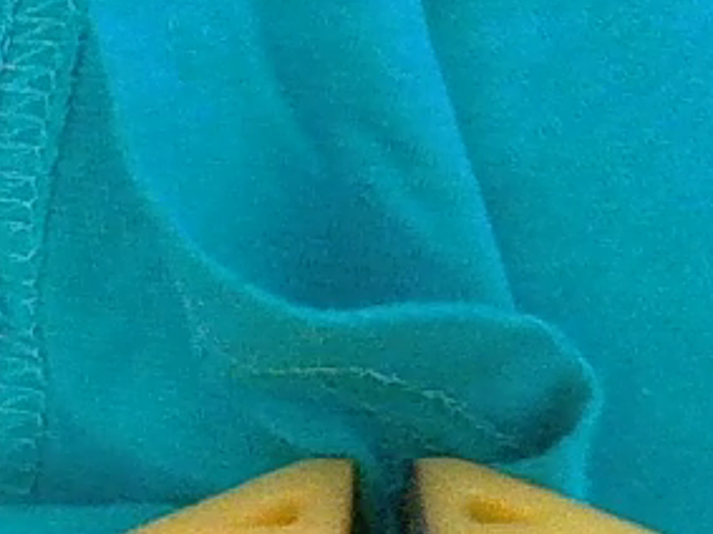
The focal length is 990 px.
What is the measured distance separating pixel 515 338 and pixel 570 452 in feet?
0.039

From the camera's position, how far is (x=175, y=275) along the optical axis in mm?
92

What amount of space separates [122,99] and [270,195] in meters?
0.016

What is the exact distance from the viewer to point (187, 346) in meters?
0.097

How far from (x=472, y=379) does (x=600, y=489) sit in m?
0.017

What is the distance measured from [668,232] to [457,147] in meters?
0.021

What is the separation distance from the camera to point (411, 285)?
9.3 cm

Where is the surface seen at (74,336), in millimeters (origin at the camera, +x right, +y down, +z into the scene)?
(-27, 7, 98)

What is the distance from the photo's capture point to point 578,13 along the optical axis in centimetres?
9.2

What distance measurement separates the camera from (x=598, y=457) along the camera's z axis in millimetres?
96

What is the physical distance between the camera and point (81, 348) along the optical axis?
98 mm

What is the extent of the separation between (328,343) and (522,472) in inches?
0.83

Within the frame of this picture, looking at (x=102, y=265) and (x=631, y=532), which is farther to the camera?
(x=102, y=265)

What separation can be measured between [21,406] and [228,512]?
28 millimetres

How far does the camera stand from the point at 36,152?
95 millimetres

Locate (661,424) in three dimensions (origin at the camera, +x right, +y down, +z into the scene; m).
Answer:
(0.028, 0.015, 0.095)

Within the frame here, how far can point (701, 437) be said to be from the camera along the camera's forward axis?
94 mm

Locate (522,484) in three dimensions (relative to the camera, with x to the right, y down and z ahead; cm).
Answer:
(1.4, 1.8, 8.5)

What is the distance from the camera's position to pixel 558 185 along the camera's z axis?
94 millimetres
